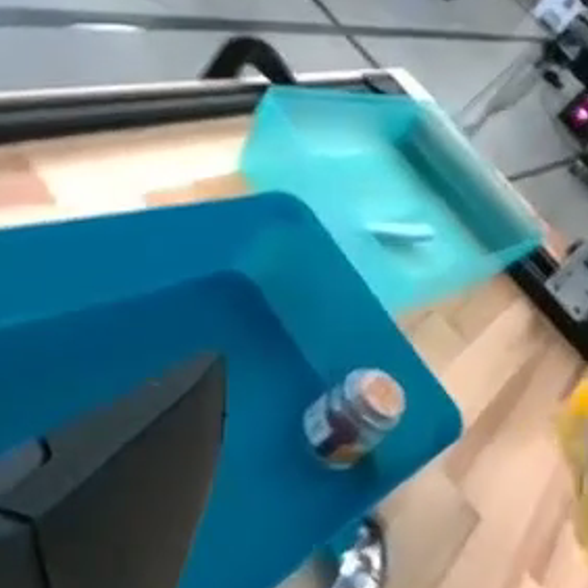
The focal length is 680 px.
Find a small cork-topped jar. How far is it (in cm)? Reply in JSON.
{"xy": [353, 415], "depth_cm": 36.9}
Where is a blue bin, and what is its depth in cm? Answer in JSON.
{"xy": [7, 326], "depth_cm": 32.9}
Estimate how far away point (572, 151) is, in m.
4.101
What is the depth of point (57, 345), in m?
0.340
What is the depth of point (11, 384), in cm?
31.3
